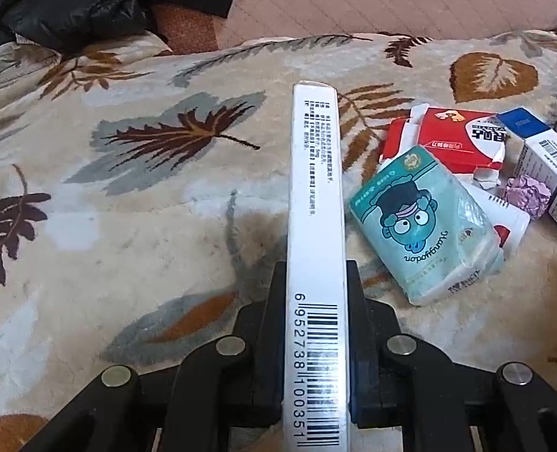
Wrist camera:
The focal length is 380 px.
1. am i right that point <58, 317> is further from camera than the flat white medicine box at <315, 257>
Yes.
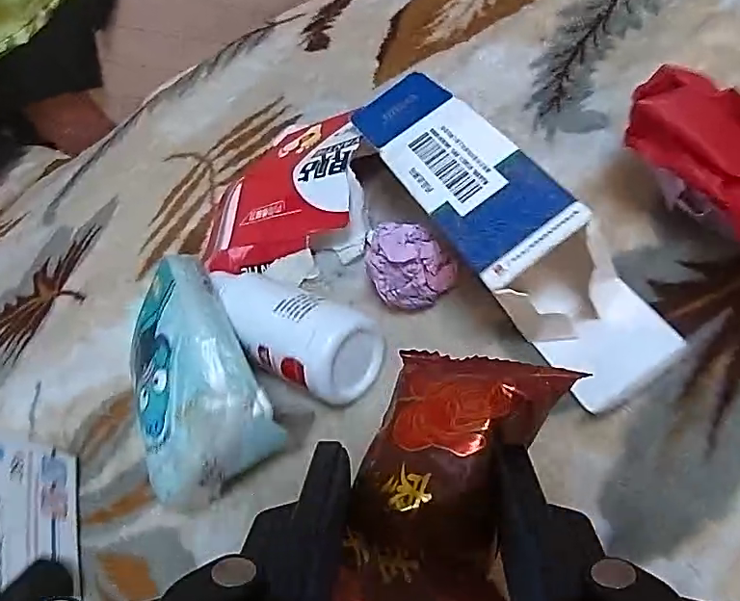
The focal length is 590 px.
2. am i right that point <289, 118> is further from camera than the blue-and-white carton at <485, 190>
Yes.
